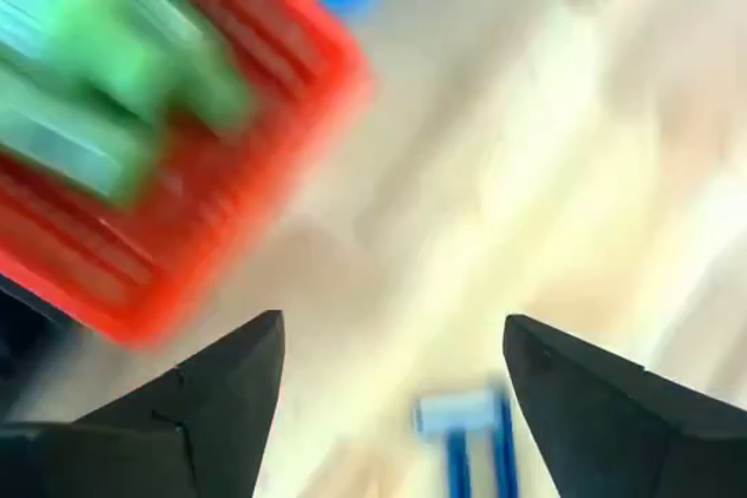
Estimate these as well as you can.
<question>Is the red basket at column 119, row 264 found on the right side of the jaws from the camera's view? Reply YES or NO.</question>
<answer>NO</answer>
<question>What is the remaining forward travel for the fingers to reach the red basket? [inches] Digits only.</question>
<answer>2.1</answer>
